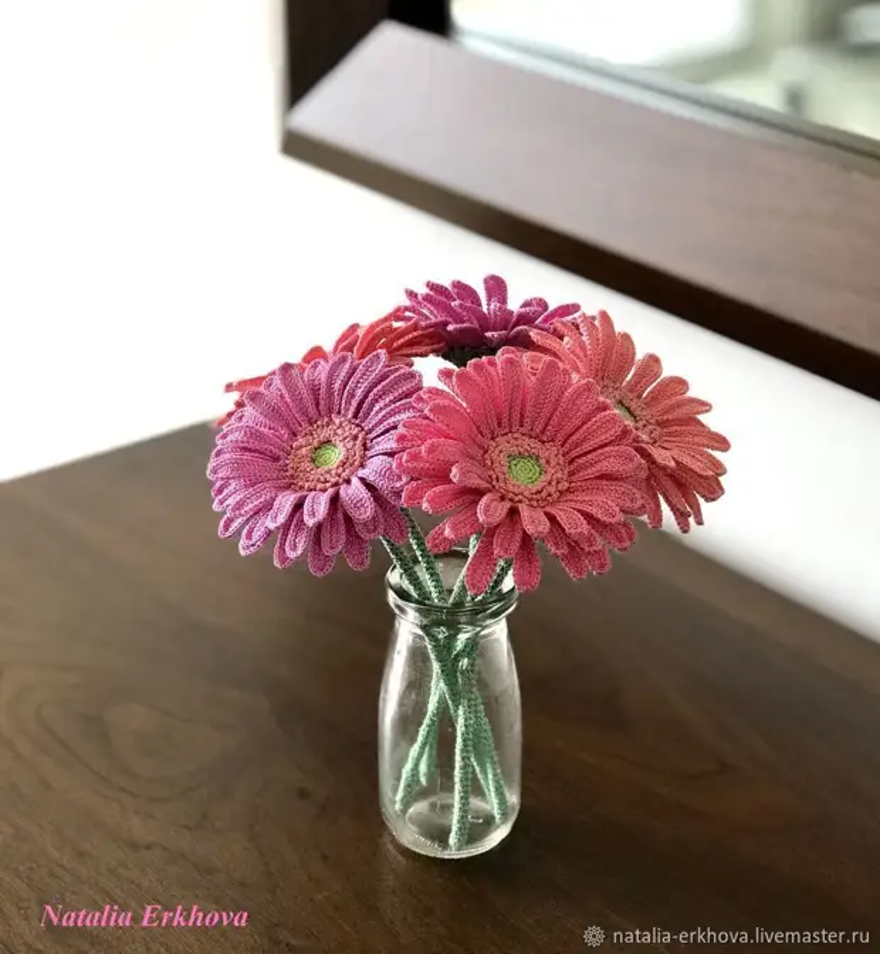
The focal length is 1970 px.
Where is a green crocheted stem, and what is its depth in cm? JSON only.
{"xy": [484, 726], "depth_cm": 78.2}
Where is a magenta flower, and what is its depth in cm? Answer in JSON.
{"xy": [523, 469], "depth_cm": 67.4}
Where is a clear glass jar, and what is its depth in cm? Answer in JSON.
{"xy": [450, 723], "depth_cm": 81.1}
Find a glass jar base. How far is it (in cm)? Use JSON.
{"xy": [439, 825], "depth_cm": 81.2}
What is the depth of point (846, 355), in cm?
87.7
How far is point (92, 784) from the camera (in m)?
0.84
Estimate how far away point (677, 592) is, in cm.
99.8
